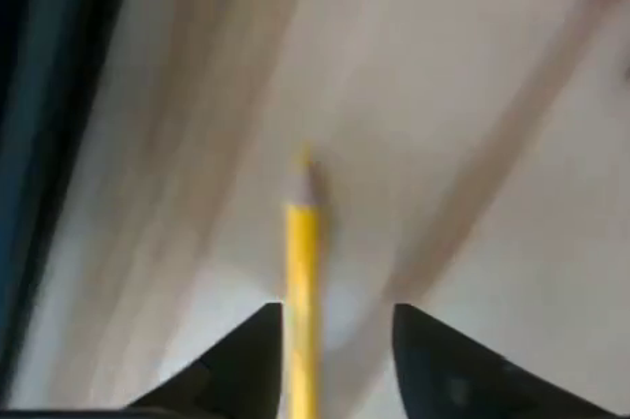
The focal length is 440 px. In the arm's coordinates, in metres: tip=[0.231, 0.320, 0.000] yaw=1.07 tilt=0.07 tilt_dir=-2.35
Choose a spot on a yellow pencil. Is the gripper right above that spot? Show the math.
Yellow pencil: at (302, 259)
Where the gripper would land: (345, 309)
Offset right in the image: about -0.011 m
Offset up in the image: about 0.014 m
Image right, in the arm's axes = (cos(yaw), sin(yaw)) = (cos(1.07), sin(1.07)) = (0.480, 0.877)
Image up, in the arm's axes = (-sin(yaw), cos(yaw)) = (-0.877, 0.480)
Move = offset right * image right + offset up * image up = -0.011 * (0.480, 0.877) + 0.014 * (-0.877, 0.480) = (-0.018, -0.003) m
Target = tip + move = (0.231, 0.320) + (-0.018, -0.003) = (0.213, 0.317) m
Length of the move = sqrt((-0.018)^2 + (-0.003)^2) = 0.018 m
Lined up (within 0.02 m)? 0.018 < 0.02, so yes
